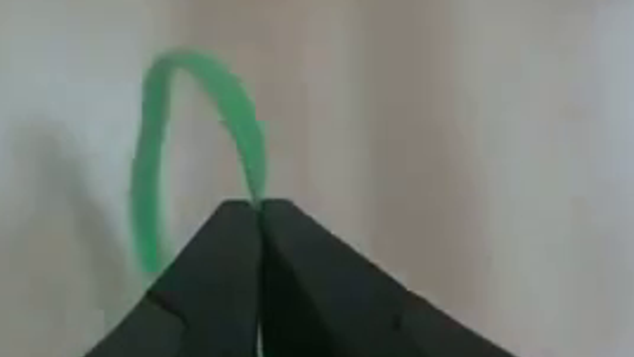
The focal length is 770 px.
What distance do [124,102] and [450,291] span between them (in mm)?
92

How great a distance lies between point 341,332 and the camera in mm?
72

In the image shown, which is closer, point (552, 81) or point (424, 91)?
point (424, 91)

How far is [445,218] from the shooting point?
196 millimetres

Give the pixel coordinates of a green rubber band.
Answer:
(192, 117)

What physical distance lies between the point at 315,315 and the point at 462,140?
0.13 m

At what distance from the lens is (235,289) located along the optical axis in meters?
0.08

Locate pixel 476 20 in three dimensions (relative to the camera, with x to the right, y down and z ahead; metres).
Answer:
(0.040, -0.041, 0.203)

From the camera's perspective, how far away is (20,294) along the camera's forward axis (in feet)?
0.47

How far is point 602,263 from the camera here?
0.726 feet

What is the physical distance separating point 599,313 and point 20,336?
0.15 meters

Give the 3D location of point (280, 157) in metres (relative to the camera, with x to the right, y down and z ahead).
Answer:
(-0.009, -0.005, 0.173)

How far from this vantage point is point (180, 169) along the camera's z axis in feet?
0.53

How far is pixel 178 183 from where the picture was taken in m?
0.16

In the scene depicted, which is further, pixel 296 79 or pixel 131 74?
pixel 296 79

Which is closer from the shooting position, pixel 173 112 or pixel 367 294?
pixel 367 294

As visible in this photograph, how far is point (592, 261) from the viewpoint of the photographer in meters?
0.22

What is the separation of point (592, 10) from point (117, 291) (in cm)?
15.2
